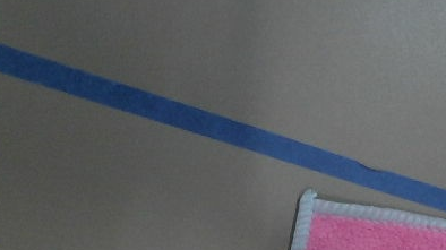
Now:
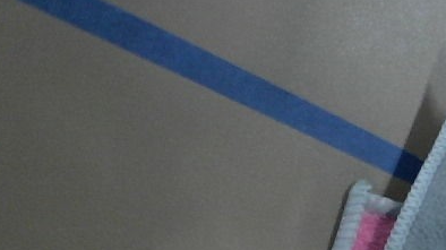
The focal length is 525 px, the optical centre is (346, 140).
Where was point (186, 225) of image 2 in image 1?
[177, 230]
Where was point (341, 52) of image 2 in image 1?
[284, 86]
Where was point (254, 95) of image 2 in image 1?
[218, 128]
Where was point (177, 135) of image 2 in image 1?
[163, 165]
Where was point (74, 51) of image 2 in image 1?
[83, 114]
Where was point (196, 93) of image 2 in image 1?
[174, 132]
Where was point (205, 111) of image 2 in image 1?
[182, 145]
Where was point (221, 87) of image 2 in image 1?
[192, 126]
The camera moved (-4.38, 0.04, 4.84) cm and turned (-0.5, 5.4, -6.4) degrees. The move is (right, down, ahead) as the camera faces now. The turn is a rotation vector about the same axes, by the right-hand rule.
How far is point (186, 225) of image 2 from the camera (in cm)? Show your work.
Match in image 1: (177, 230)
Lens distortion: small
Without the rotation = (177, 230) rotated by (0.5, -5.4, 6.4) degrees = (112, 206)
Disparity in x = 112 - 186 = -74 px
Pixels from centre = 112 - 346 = -234 px
Depth = (focal length · move right - pixels from centre · move ahead) / disparity = (525 · (-4.38) - (-234) · 4.84) / (-74) = (-2299.5 - (-1132.56)) / (-74) = -1166.94 / (-74) = 15.8 cm
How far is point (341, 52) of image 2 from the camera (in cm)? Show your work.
Match in image 1: (284, 86)
Lens distortion: small
Without the rotation = (284, 86) rotated by (0.5, -5.4, 6.4) degrees = (240, 71)
Disparity in x = 240 - 341 = -101 px
Pixels from centre = 240 - 346 = -106 px
Depth = (focal length · move right - pixels from centre · move ahead) / disparity = (525 · (-4.38) - (-106) · 4.84) / (-101) = (-2299.5 - (-513.04)) / (-101) = -1786.46 / (-101) = 17.7 cm
